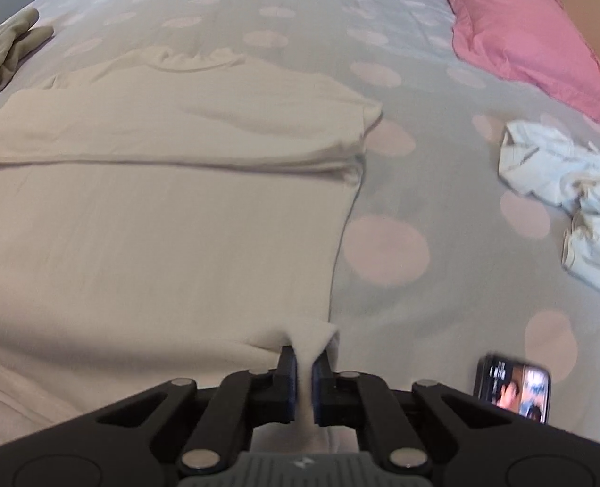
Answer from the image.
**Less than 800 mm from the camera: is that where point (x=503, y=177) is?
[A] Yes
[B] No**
A

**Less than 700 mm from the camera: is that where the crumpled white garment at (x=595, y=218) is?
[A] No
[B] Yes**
B

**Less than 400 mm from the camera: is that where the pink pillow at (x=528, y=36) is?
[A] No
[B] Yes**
A

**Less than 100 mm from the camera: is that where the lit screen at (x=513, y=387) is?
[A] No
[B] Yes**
A

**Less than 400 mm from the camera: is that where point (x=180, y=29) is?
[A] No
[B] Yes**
A

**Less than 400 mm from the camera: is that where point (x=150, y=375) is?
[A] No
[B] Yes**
B

